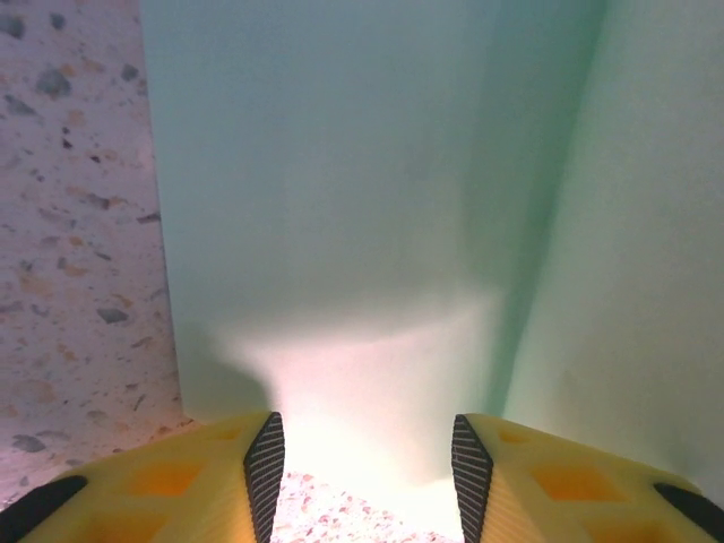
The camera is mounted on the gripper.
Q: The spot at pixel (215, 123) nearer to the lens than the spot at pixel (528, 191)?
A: yes
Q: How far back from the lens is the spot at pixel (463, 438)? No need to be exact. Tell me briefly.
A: Approximately 8cm.
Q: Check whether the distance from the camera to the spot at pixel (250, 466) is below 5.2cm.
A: no
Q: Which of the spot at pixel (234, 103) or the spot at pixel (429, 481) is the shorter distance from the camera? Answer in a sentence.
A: It's the spot at pixel (234, 103).
